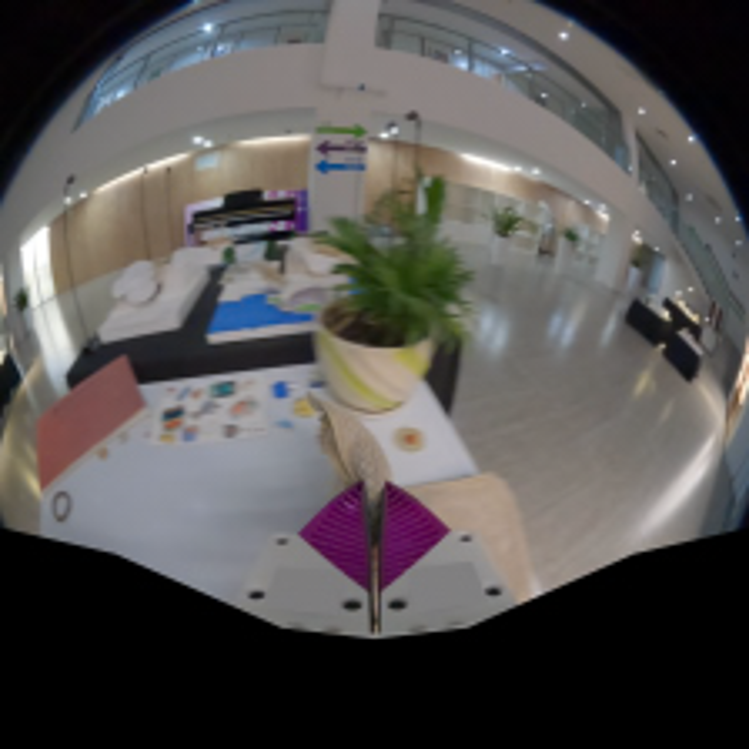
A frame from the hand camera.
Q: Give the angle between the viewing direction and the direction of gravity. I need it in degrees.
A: 52
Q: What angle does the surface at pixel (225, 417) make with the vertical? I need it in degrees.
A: 90
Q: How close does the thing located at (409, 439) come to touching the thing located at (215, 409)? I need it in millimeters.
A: 203
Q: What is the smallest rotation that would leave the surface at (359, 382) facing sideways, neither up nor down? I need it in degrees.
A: 7
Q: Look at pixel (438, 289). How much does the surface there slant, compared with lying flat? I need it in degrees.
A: 81
